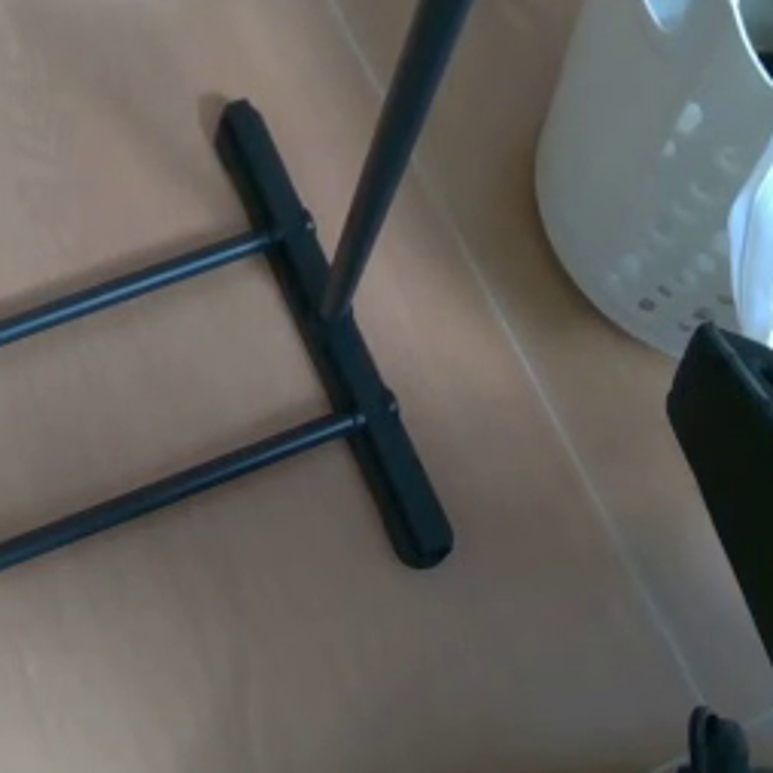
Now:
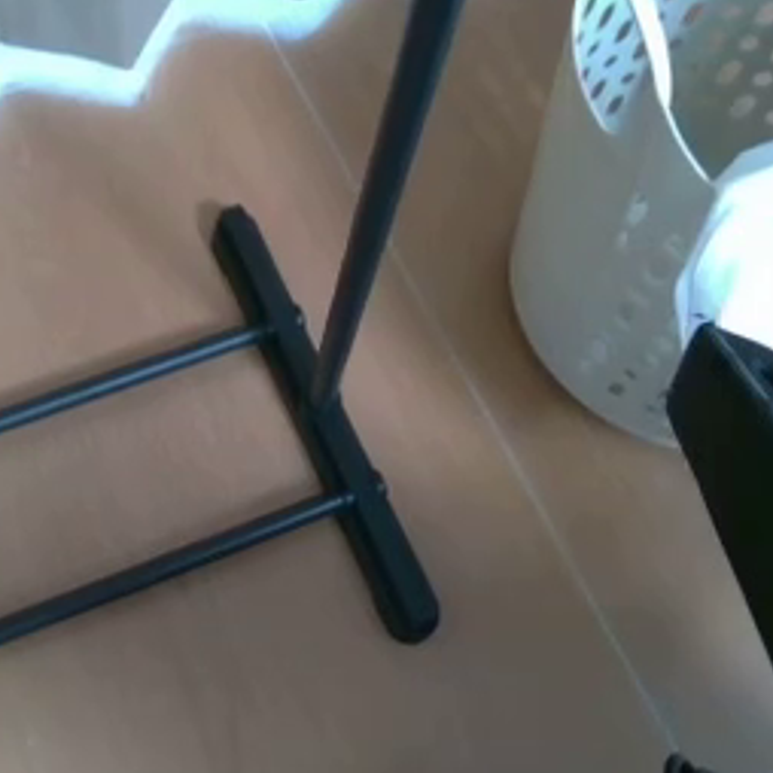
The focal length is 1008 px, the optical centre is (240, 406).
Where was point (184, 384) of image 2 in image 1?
[186, 295]
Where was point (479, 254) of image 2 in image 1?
[503, 152]
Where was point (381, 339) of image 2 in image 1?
[394, 243]
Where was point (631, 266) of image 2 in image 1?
[676, 178]
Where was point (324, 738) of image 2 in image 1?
[331, 666]
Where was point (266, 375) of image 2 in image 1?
[273, 285]
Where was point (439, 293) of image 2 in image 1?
[459, 196]
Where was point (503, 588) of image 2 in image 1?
[519, 513]
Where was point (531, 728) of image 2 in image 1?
[543, 657]
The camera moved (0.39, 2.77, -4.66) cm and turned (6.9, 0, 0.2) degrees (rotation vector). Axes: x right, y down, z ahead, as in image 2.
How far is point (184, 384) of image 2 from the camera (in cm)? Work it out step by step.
Same point in image 1: (186, 295)
Lens distortion: small
Without the rotation = (186, 295) rotated by (-6.9, 0, -0.2) degrees = (186, 417)
Parallax in y = 417 - 384 = 33 px
Pixels from centre = 417 - 406 = 11 px
Depth = (focal length * move down - pixels from centre * move ahead) / parallax = (1008 * 2.77 - 11 * (-4.66)) / 33 = (2792.16 - (-51.26)) / 33 = 2843.42 / 33 = 86.2 cm
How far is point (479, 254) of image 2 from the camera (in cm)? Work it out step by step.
Same point in image 1: (503, 152)
Lens distortion: small
Without the rotation = (503, 152) rotated by (-6.9, 0, -0.2) degrees = (496, 277)
Parallax in y = 277 - 254 = 23 px
Pixels from centre = 277 - 406 = -129 px
Depth = (focal length * move down - pixels from centre * move ahead) / parallax = (1008 * 2.77 - (-129) * (-4.66)) / 23 = (2792.16 - 601.14) / 23 = 2191.02 / 23 = 95.3 cm
